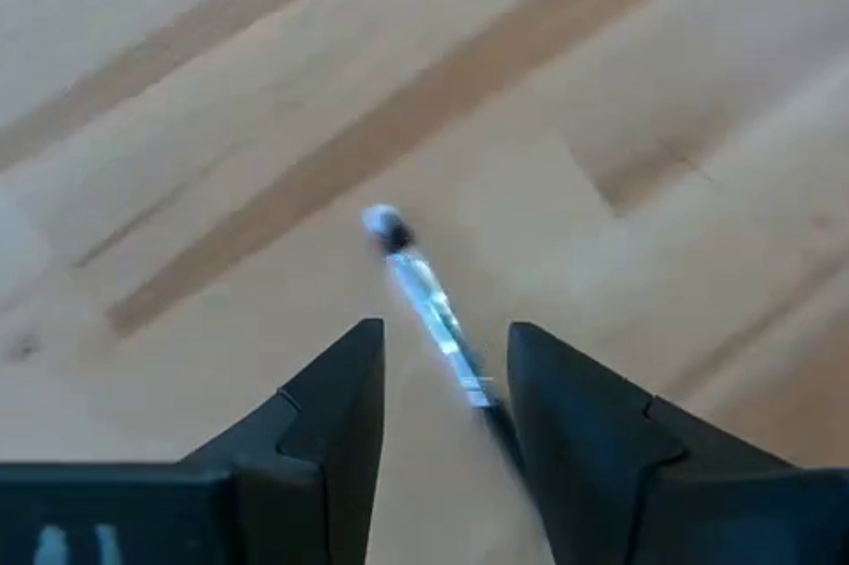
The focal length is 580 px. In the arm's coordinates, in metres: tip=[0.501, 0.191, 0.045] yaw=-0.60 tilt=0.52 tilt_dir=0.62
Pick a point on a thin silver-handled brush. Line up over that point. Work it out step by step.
Thin silver-handled brush: pixel (387, 227)
Going straight down, the gripper lands at: (444, 352)
Offset right in the picture ≈ -0.013 m
Offset up in the picture ≈ 0.025 m
Picture right, in the arm's axes = (cos(yaw), sin(yaw)) = (cos(-0.60), sin(-0.60)) = (0.825, -0.565)
Picture up, in the arm's axes = (-sin(yaw), cos(yaw)) = (0.565, 0.825)
Move = offset right × picture right + offset up × picture up = -0.013 × (0.825, -0.565) + 0.025 × (0.565, 0.825) = (0.003, 0.028) m
Target = tip + move = (0.501, 0.191) + (0.003, 0.028) = (0.504, 0.219) m
Length of the move = √(0.003² + 0.028²) = 0.028 m
Lined up already (within 0.02 m)? 0.028 ≥ 0.02, so no
